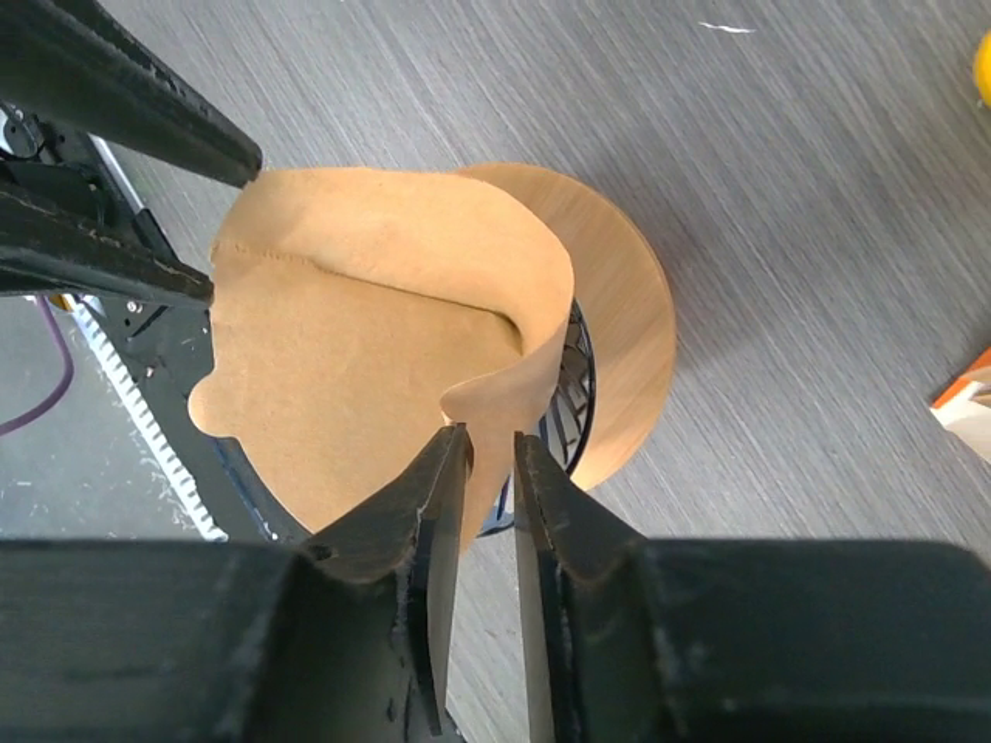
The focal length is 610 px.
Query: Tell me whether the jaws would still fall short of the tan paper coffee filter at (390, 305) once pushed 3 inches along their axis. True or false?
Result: false
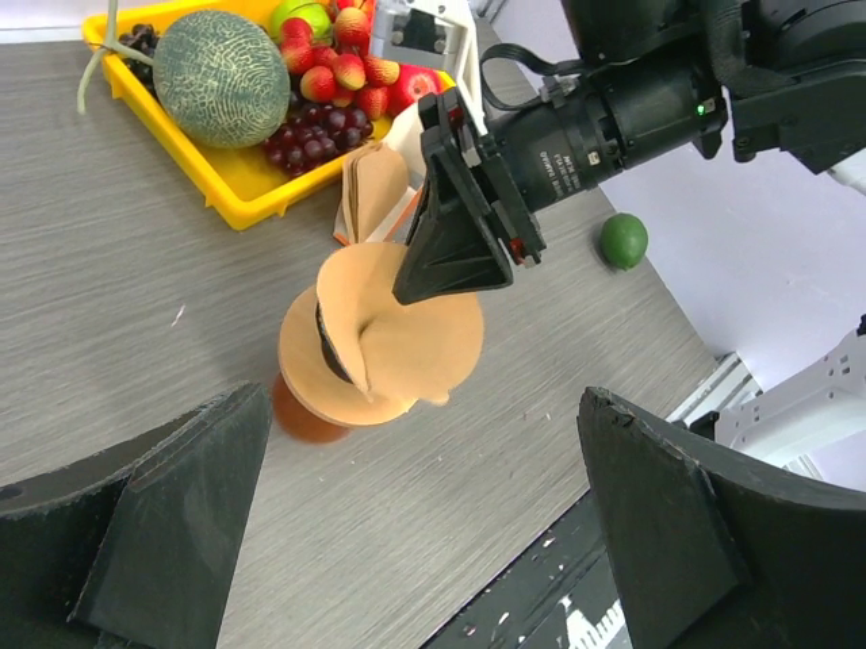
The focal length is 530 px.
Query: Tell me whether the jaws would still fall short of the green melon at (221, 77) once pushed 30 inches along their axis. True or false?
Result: false
